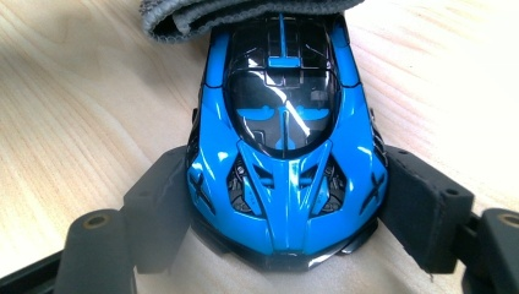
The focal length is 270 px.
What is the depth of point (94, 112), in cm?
12.8
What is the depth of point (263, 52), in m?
0.087
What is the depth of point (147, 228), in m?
0.064
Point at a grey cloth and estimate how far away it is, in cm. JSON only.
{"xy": [178, 20], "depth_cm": 10.2}
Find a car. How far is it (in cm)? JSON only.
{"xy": [287, 161], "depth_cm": 7.5}
